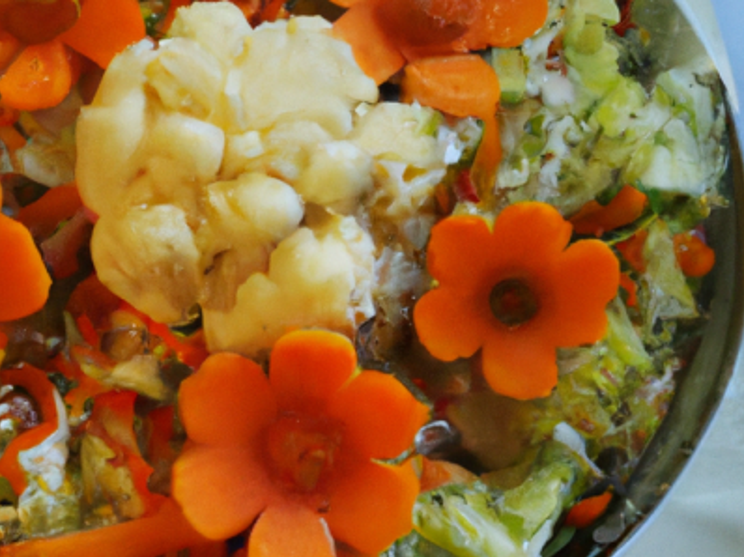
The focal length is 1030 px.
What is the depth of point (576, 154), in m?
0.20
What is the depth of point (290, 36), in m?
0.18
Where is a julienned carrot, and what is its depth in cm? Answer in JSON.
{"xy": [83, 548], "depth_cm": 19.1}
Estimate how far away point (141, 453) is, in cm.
19.3
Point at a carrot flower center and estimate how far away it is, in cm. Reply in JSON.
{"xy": [301, 449], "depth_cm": 17.2}
